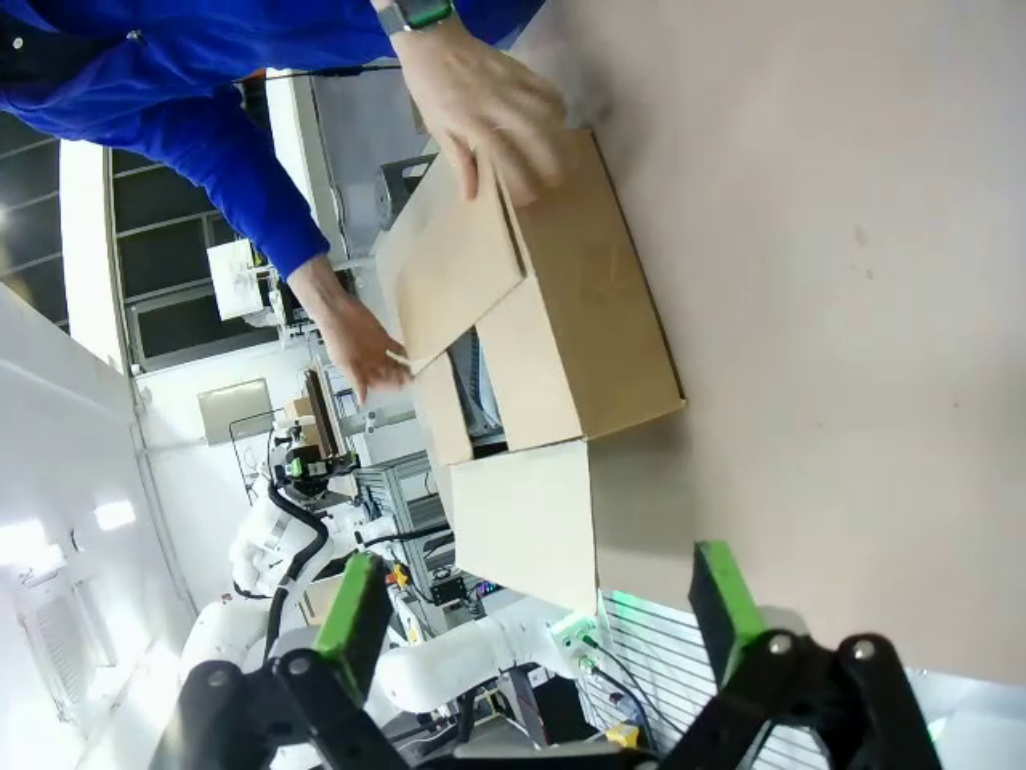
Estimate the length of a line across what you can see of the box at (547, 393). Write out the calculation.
True size ≈ 32.1 cm
Edges: (490, 168), (596, 584)
Apparent size = sqrt((596 - 490)^2 + (584 - 168)^2) = 429 px
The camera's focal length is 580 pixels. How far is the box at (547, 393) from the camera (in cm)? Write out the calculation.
Depth = focal length * true size / apparent size = 580 * 32.1 / 429 = 43.4 cm
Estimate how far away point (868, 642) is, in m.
0.088
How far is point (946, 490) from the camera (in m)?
0.264
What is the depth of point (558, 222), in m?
0.427
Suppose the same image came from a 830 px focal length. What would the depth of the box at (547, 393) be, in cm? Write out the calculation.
Depth = focal length * true size / apparent size = 830 * 32.1 / 429 = 62.1 cm
